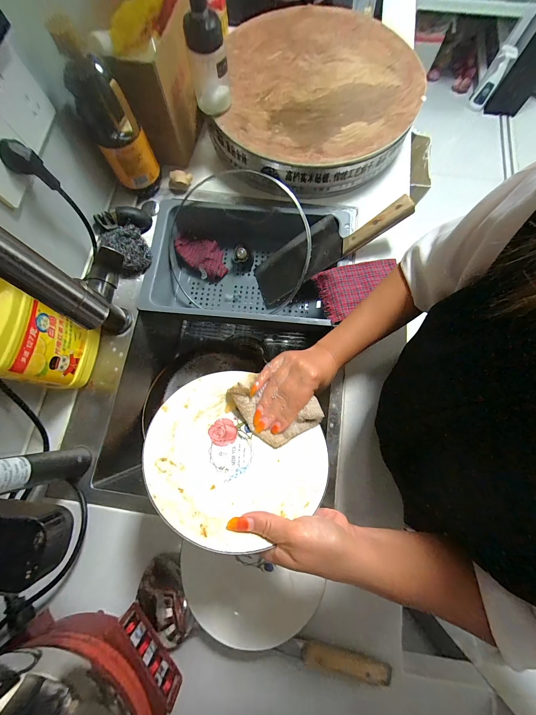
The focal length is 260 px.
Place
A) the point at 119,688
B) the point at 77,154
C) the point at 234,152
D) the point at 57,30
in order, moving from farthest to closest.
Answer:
the point at 234,152
the point at 77,154
the point at 57,30
the point at 119,688

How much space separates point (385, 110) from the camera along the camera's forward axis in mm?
523

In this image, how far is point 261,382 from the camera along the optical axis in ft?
1.115

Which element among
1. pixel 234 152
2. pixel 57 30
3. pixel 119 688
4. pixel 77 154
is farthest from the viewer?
pixel 234 152

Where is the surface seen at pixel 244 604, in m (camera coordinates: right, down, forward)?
(-0.032, 0.335, 0.358)

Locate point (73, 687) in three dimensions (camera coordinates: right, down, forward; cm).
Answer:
(-19.4, 32.8, 26.4)

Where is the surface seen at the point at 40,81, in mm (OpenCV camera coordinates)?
(-319, -388, 372)

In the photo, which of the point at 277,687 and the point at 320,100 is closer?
the point at 277,687

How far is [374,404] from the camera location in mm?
441

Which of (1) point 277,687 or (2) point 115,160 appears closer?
(1) point 277,687

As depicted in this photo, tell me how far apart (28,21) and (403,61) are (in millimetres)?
659

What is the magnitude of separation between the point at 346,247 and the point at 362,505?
43.8cm

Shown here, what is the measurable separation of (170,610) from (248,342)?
20.01 inches

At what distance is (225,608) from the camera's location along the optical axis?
1.157ft

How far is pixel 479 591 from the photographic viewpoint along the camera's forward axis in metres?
0.230

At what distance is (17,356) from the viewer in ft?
1.033

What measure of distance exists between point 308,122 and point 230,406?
0.555 m

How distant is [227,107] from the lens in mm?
512

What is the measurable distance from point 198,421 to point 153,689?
30.4 cm

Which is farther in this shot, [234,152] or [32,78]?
[234,152]

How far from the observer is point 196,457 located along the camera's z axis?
293 mm

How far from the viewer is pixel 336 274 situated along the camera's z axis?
49.3 centimetres

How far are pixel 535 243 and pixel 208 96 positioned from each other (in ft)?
1.987
